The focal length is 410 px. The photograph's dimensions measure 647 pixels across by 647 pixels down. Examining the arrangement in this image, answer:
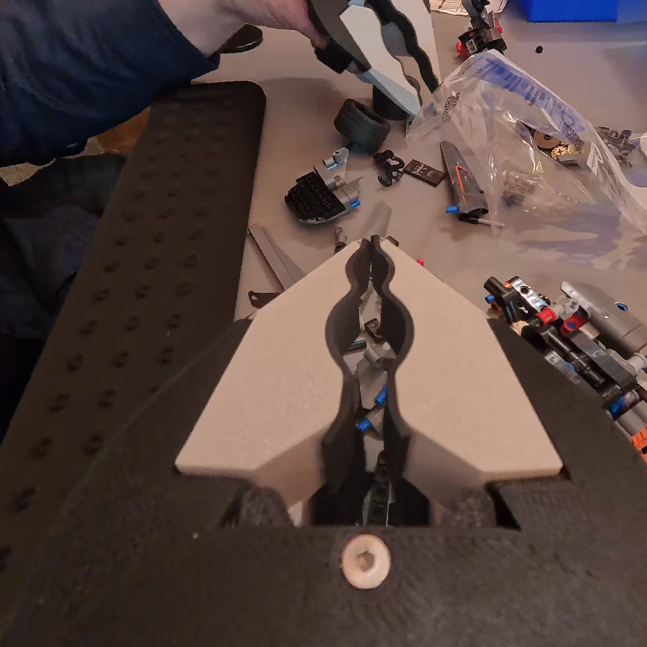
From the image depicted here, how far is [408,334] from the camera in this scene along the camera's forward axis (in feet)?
0.31

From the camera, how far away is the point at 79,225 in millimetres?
415

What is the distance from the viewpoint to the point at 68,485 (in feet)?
0.67

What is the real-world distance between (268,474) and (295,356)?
0.084ft

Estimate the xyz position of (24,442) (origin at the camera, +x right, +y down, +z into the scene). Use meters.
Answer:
(-0.137, 0.052, 0.216)

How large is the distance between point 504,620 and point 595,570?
1.4 cm

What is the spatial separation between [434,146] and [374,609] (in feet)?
1.15

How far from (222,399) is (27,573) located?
167 millimetres

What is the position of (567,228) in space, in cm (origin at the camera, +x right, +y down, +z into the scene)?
(17.8, -7.1, 27.0)

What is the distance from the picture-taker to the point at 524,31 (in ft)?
1.38

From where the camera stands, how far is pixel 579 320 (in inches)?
7.87

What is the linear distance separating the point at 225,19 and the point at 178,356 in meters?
0.28

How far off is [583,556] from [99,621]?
58 mm

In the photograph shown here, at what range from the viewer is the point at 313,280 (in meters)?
0.11

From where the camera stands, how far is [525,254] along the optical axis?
264 millimetres

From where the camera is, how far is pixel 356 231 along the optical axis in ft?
0.95

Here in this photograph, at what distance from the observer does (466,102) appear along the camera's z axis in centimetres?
24.1

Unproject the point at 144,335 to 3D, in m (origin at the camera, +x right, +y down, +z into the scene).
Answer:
(-0.096, 0.003, 0.238)
